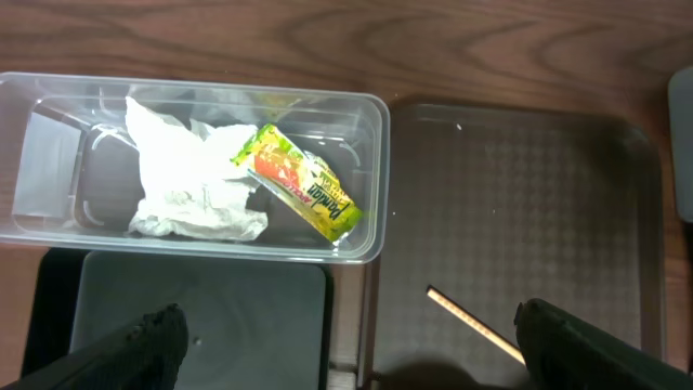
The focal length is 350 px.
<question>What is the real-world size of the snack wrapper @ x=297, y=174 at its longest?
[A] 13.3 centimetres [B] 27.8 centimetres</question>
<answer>A</answer>
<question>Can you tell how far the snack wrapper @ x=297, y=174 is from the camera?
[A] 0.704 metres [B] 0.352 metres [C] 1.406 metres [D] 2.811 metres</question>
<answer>B</answer>
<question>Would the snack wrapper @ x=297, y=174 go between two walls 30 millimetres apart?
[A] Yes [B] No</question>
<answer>B</answer>
